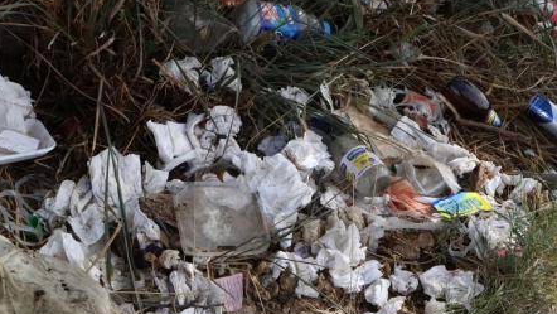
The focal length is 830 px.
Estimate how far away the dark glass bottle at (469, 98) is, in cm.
282.2
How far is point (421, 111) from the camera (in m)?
2.752
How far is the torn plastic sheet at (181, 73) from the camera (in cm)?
233.8
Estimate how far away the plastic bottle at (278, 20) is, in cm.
250.6
